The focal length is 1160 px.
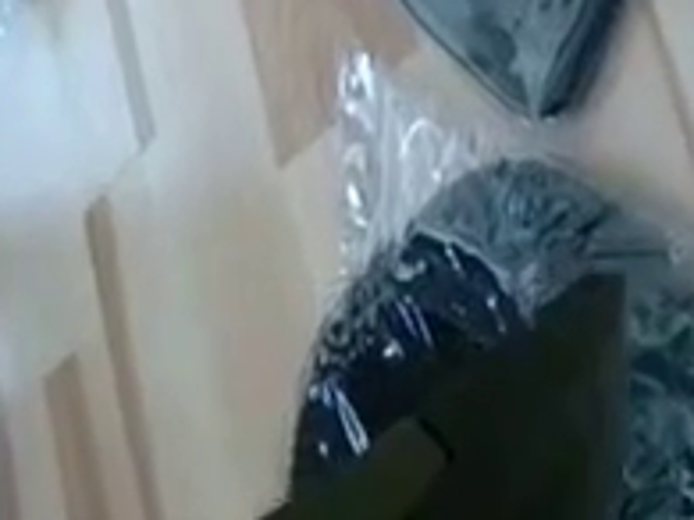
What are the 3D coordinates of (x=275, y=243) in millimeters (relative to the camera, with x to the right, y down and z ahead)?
(-9, -3, 167)

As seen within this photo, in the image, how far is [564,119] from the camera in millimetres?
112

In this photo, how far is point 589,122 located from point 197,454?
4.29 inches

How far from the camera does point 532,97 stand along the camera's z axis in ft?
0.377

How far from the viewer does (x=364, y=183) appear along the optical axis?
5.72 inches

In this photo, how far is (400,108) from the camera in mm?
136

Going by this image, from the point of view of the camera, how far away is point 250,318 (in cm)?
17.7

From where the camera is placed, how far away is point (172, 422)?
0.205 meters

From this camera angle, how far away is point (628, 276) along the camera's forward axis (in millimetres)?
103

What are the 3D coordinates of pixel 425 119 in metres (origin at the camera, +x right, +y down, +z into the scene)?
(0.009, -0.016, 0.132)

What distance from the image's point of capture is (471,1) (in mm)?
121
